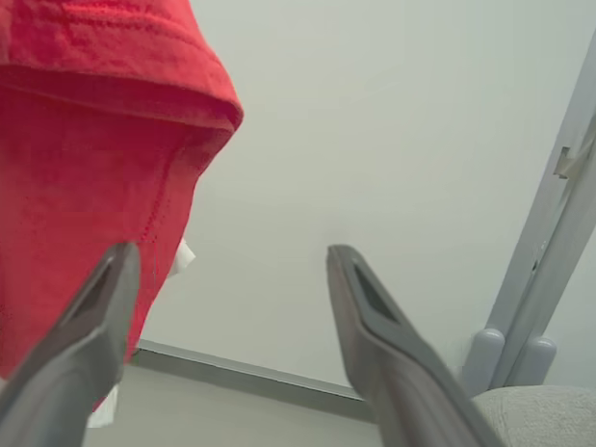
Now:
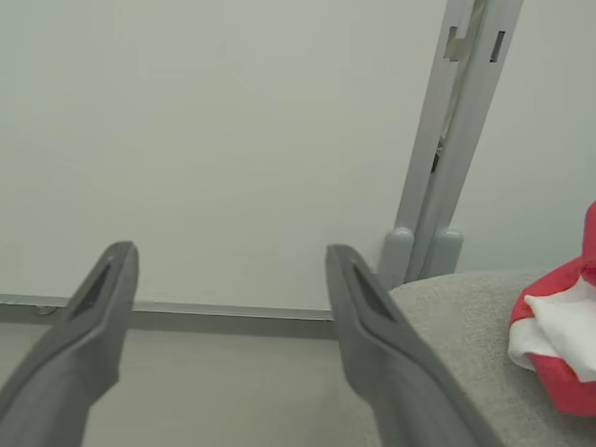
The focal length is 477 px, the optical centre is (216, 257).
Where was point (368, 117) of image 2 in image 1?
[472, 219]
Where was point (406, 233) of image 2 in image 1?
[497, 335]
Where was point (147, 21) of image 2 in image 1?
[277, 112]
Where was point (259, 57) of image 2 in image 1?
[374, 153]
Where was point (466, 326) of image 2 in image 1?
[565, 438]
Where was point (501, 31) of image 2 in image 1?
out of view
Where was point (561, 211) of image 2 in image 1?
out of view
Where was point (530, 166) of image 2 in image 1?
out of view
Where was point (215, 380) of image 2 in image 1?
out of view
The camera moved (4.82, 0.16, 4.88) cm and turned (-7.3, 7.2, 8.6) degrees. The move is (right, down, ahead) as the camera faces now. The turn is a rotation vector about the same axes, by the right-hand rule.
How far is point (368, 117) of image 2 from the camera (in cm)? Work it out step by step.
In image 1: (472, 219)
Lens distortion: small
Without the rotation = (472, 219) rotated by (7.3, -7.2, -8.6) degrees = (392, 128)
Disparity in x = 392 - 368 = 24 px
Pixels from centre = 392 - 216 = 176 px
Depth = (focal length × move right - pixels from centre × move ahead) / disparity = (477 × 4.82 - 176 × 4.88) / 24 = (2299.14 - 858.88) / 24 = 1440.26 / 24 = 60.0 cm
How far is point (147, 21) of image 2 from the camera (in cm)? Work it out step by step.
In image 1: (277, 112)
Lens distortion: small
Without the rotation = (277, 112) rotated by (7.3, -7.2, -8.6) degrees = (190, 40)
Disparity in x = 190 - 147 = 43 px
Pixels from centre = 190 - 216 = -26 px
Depth = (focal length × move right - pixels from centre × move ahead) / disparity = (477 × 4.82 - (-26) × 4.88) / 43 = (2299.14 - (-126.88)) / 43 = 2426.02 / 43 = 56.4 cm
